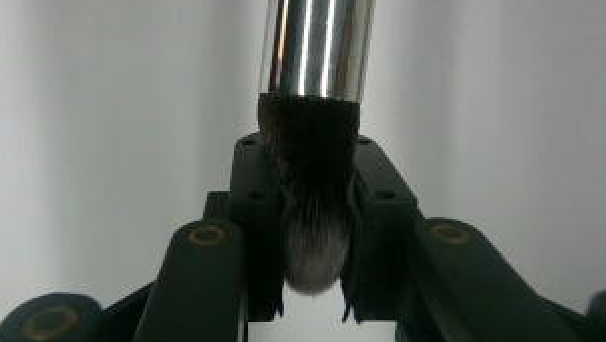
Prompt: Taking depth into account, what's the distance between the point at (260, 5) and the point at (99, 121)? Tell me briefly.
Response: It's about 9 cm.

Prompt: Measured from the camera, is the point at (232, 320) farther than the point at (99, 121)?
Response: no

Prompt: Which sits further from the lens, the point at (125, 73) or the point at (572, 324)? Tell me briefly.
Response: The point at (125, 73), by depth.

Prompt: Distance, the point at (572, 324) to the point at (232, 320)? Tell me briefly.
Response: Estimated: 5 cm.

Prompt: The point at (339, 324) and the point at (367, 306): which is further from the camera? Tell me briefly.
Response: Probably the point at (339, 324).

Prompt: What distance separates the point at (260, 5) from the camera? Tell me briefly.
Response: The camera is 18 cm from the point at (260, 5).

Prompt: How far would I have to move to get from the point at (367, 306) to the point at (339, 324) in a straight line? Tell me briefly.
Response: Close to 12 cm.

